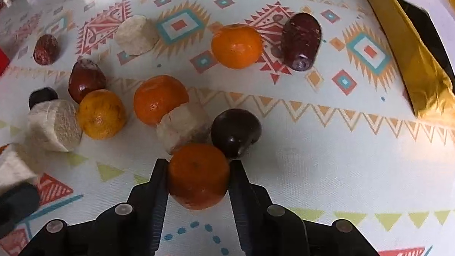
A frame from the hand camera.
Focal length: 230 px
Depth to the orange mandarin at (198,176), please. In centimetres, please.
It's 10.2 cm away.
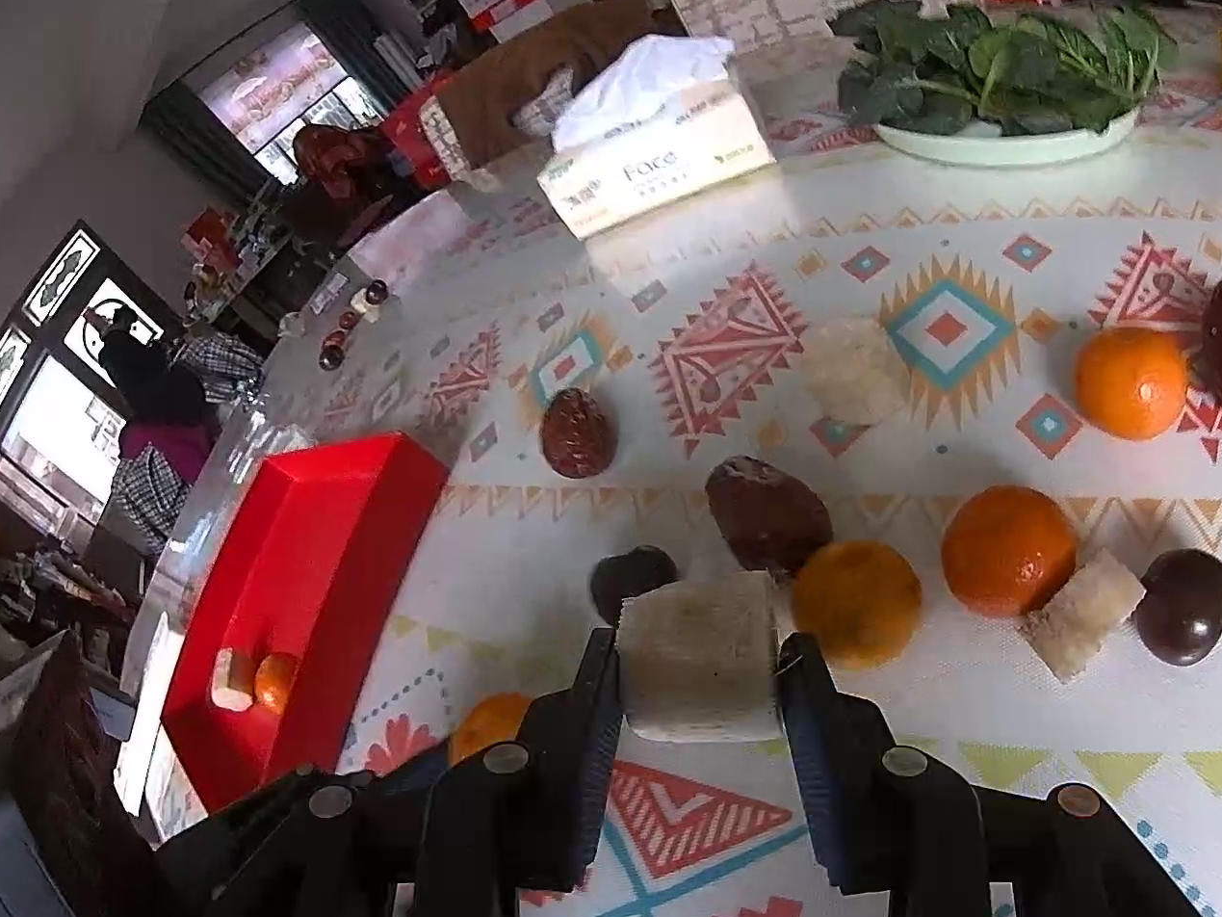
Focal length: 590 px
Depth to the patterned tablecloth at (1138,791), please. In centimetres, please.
It's 10.0 cm away.
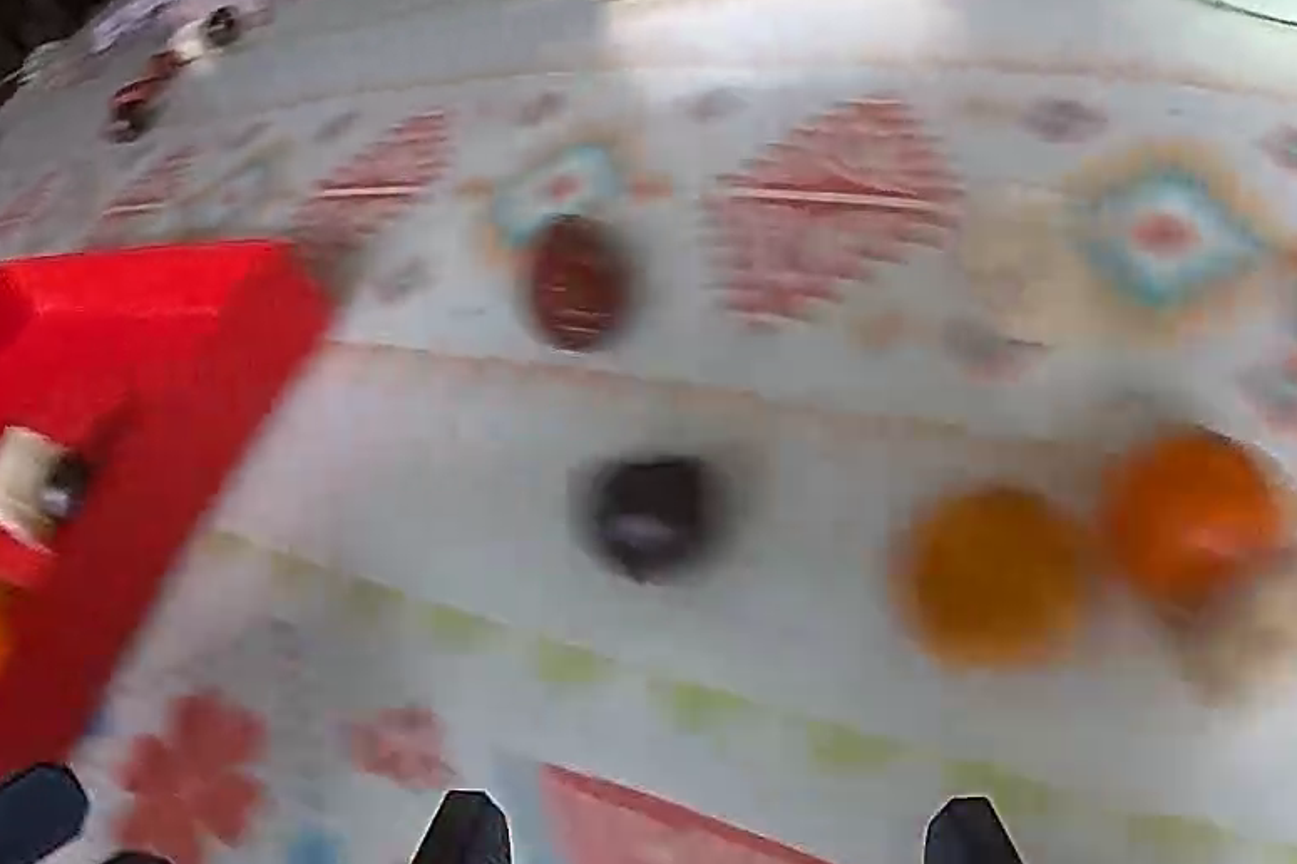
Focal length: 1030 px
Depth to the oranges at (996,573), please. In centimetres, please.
It's 16.4 cm away.
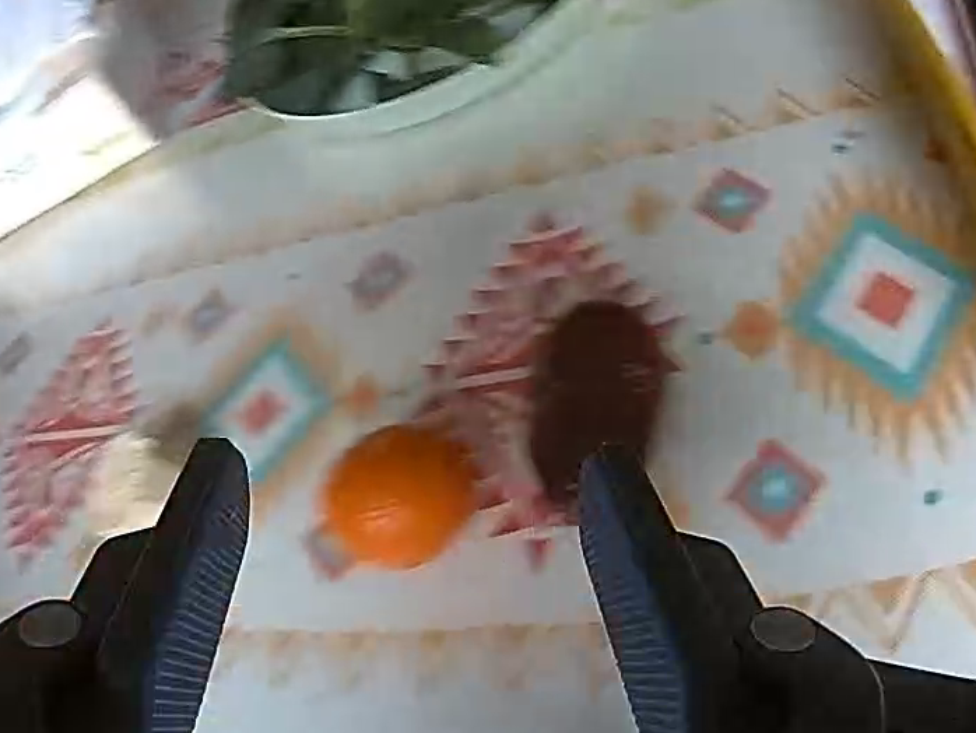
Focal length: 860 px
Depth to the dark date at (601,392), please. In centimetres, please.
It's 18.7 cm away.
